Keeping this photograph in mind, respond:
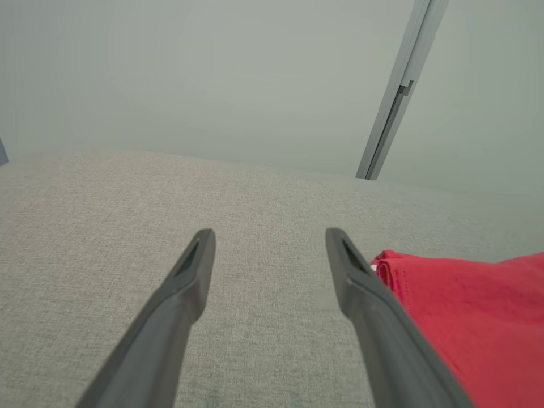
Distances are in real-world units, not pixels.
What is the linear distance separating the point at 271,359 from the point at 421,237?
0.223 metres

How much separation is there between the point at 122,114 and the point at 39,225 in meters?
0.463

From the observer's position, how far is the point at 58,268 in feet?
0.707

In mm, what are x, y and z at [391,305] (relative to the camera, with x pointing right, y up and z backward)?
(30, -26, -72)

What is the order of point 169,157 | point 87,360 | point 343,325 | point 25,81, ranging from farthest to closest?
1. point 25,81
2. point 169,157
3. point 343,325
4. point 87,360

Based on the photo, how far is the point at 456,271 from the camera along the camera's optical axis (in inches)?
8.94

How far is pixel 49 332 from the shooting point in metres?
0.174

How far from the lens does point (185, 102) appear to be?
629 millimetres

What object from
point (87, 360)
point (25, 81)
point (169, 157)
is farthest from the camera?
point (25, 81)

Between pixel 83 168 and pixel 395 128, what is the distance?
650 millimetres

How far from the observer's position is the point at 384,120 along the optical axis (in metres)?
0.665

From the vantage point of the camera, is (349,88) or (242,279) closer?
(242,279)

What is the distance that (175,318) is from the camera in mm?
70

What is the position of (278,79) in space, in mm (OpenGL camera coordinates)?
(13, 271, -607)

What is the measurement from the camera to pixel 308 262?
0.252 m

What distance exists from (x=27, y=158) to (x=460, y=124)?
0.856 meters

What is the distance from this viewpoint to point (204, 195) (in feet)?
1.094

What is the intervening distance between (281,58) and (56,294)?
56.2cm

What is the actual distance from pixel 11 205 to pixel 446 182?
88.3 cm

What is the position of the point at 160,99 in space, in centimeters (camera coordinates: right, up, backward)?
(-24.9, 23.4, -62.3)

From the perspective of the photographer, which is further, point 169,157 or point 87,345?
point 169,157

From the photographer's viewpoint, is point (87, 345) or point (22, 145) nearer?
point (87, 345)

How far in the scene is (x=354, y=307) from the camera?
7.9 cm
